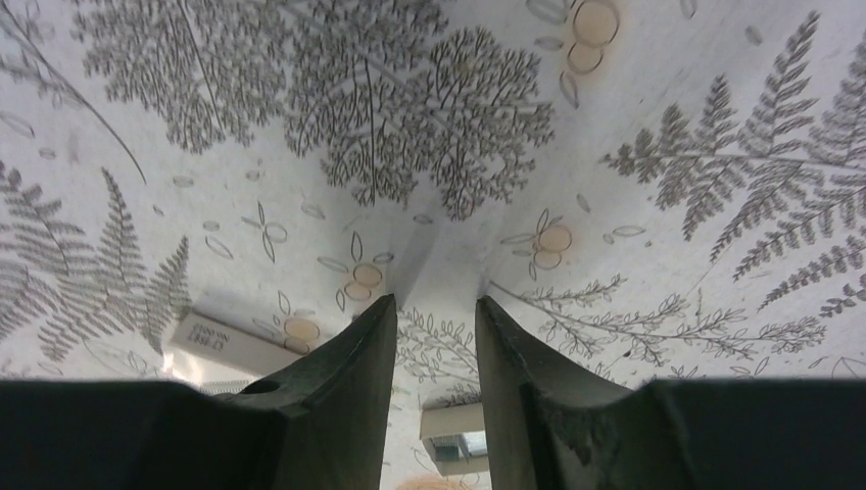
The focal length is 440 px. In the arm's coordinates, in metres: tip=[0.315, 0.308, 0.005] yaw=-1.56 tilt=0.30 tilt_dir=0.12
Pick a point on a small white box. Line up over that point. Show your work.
Small white box: pixel (214, 352)
Where the gripper would land: (435, 300)
Gap right in the picture ≈ -0.074 m
Gap up in the picture ≈ -0.014 m
Picture right, in the arm's axes = (cos(yaw), sin(yaw)) = (cos(-1.56), sin(-1.56)) = (0.011, -1.000)
Picture up, in the arm's axes = (-sin(yaw), cos(yaw)) = (1.000, 0.011)
Move = gap right · picture right + gap up · picture up = -0.074 · (0.011, -1.000) + (-0.014) · (1.000, 0.011) = (-0.015, 0.074) m
Target = tip + move = (0.315, 0.308) + (-0.015, 0.074) = (0.300, 0.382) m
Distance to move = √((-0.015)² + 0.074²) = 0.076 m
Lined up already (within 0.02 m)? 0.076 ≥ 0.02, so no
